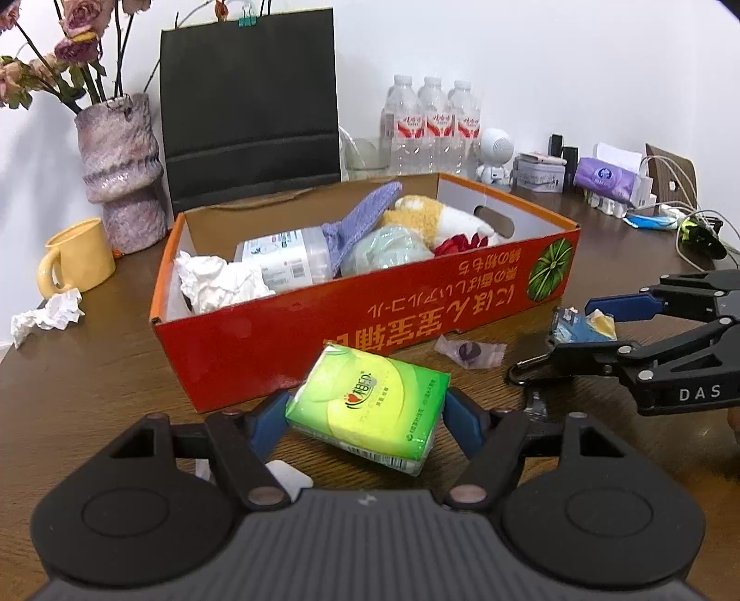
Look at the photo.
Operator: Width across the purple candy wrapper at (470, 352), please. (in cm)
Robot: 2.0 cm
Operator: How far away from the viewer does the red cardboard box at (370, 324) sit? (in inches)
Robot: 8.3 in
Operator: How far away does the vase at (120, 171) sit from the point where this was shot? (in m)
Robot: 0.368 m
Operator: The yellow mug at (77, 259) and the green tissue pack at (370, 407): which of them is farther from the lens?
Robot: the yellow mug
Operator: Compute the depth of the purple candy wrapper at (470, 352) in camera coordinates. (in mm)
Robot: 227 mm
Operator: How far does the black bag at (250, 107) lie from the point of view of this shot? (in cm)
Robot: 40.4 cm
